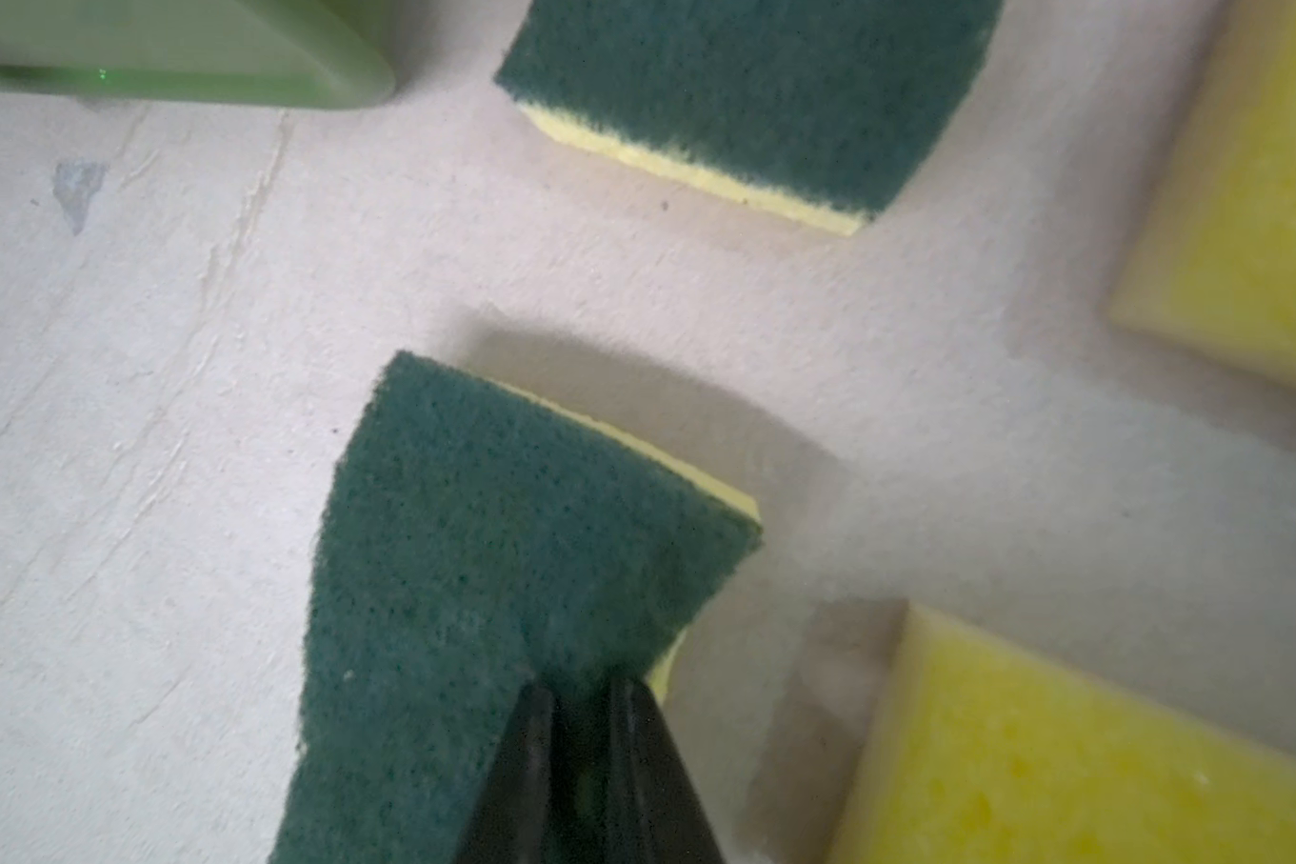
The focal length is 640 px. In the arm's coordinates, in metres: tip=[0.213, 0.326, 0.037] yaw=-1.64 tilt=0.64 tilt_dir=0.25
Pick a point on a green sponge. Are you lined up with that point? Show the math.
Green sponge: at (473, 545)
Spot straight below the gripper: (586, 734)
Gap right in the image ≈ -0.020 m
Gap up in the image ≈ 0.025 m
Image right, in the arm's axes = (cos(yaw), sin(yaw)) = (cos(-1.64), sin(-1.64)) = (-0.069, -0.998)
Image up, in the arm's axes = (-sin(yaw), cos(yaw)) = (0.998, -0.069)
Move = gap right × image right + gap up × image up = -0.020 × (-0.069, -0.998) + 0.025 × (0.998, -0.069) = (0.026, 0.018) m
New position = tip + move = (0.213, 0.326) + (0.026, 0.018) = (0.239, 0.344) m
Distance to move = √(0.026² + 0.018²) = 0.032 m
Lined up (within 0.02 m)? 0.032 ≥ 0.02, so no
